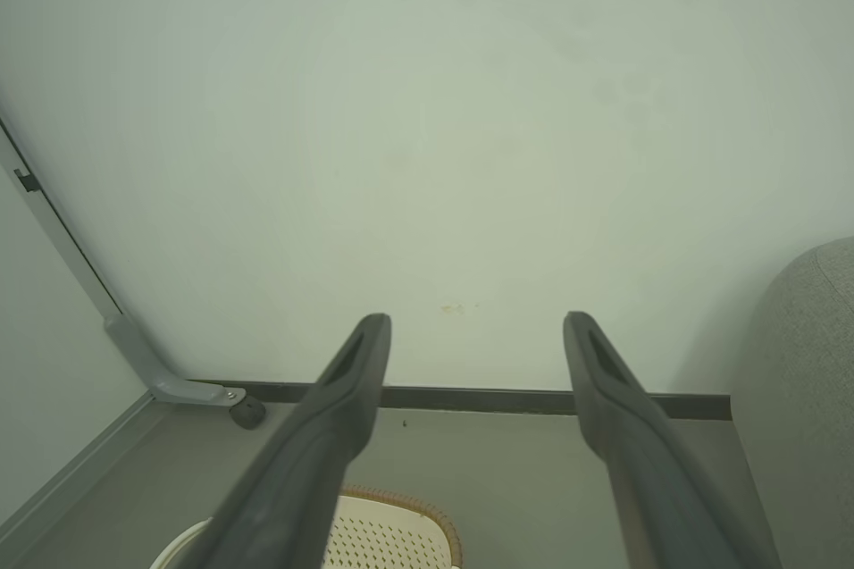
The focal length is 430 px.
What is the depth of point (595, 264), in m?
0.542
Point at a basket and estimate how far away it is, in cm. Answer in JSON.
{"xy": [392, 556], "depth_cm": 50.1}
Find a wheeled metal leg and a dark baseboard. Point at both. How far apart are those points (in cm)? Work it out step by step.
Wheeled metal leg: pixel (178, 390), depth ≈ 77.6 cm
Dark baseboard: pixel (468, 399), depth ≈ 71.7 cm
Gap across the image ≈ 53.2 cm
Depth gap = 77.6 − 71.7 = 5.9 cm
Total distance = √(gap across the image² + depth gap²) = √(53.2² + 5.9²) = 53.5 cm
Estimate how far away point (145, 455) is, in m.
0.764
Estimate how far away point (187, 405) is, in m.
0.862
